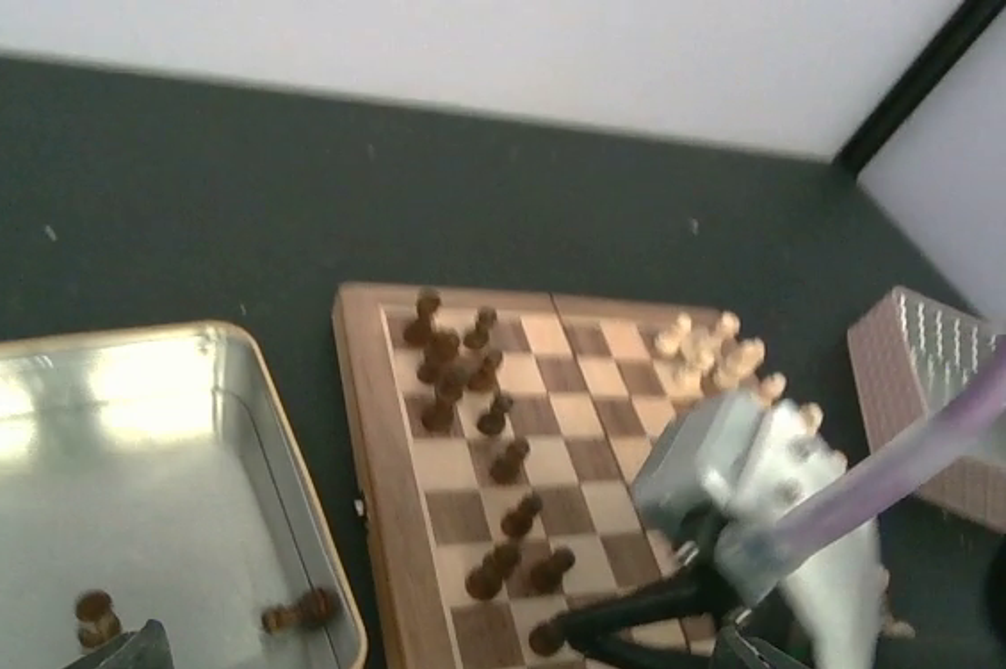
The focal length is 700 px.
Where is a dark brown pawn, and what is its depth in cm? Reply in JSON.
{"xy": [419, 330], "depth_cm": 40.0}
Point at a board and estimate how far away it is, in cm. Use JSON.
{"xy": [592, 392], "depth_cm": 42.4}
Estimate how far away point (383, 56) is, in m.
0.61
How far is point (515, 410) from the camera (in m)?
0.40
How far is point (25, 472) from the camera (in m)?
0.32
